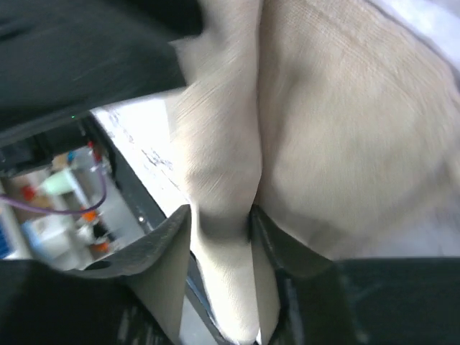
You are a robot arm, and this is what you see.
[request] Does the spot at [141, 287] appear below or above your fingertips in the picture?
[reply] The spot at [141, 287] appears below the fingertips in the picture.
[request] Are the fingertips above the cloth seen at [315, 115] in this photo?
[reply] No.
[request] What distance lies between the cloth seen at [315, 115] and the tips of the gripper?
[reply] It measures 7.1 centimetres.
